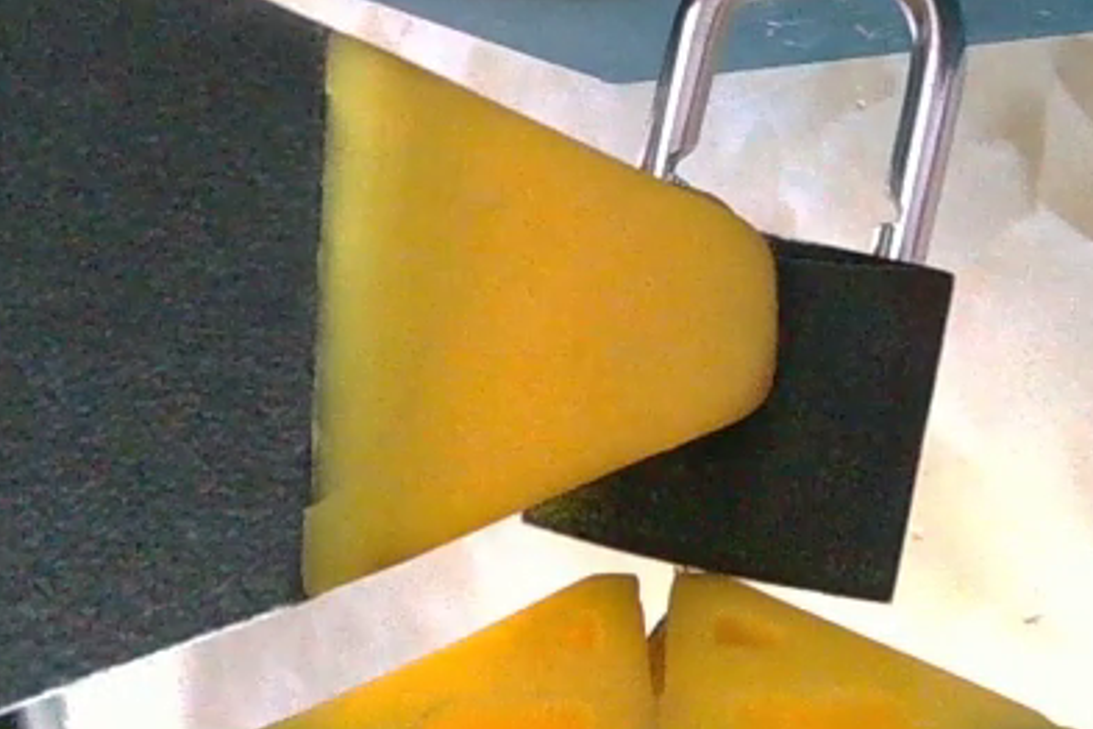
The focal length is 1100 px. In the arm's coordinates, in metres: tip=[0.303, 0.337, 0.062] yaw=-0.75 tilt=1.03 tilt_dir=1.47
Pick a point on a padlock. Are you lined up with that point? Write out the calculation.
Padlock: at (799, 404)
Going straight down, the gripper lands at: (653, 634)
Error right in the picture ≈ 0.014 m
Error up in the picture ≈ 0.019 m
Picture right, in the arm's axes = (cos(yaw), sin(yaw)) = (cos(-0.75), sin(-0.75)) = (0.732, -0.682)
Picture up, in the arm's axes = (-sin(yaw), cos(yaw)) = (0.682, 0.732)
Move = error right · picture right + error up · picture up = 0.014 · (0.732, -0.682) + 0.019 · (0.682, 0.732) = (0.023, 0.004) m
Goal = tip + move = (0.303, 0.337) + (0.023, 0.004) = (0.326, 0.341) m
Length of the move = √(0.023² + 0.004²) = 0.023 m
Lined up (within 0.02 m)? 0.023 ≥ 0.02, so no
